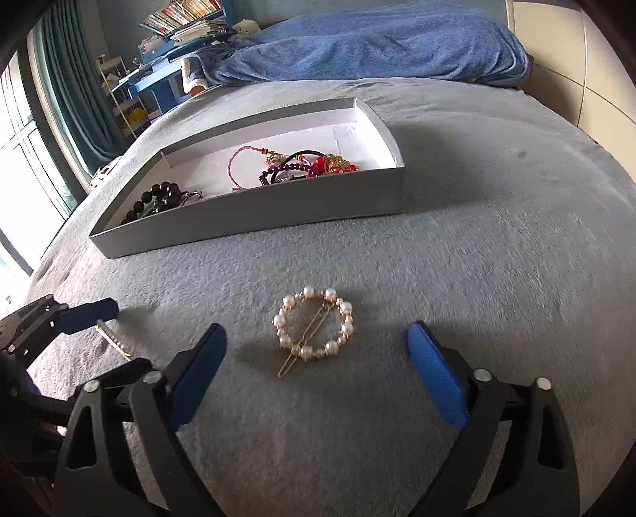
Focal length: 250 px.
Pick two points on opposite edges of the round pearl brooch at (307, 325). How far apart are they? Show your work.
Physical size: about 3.8 cm
Endpoints: (278, 337), (352, 309)
Size in pixels = sqrt((352 - 278)^2 + (337 - 309)^2) = 79 px
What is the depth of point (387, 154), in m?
0.175
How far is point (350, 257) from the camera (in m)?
0.145
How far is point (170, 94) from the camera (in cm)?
133.7
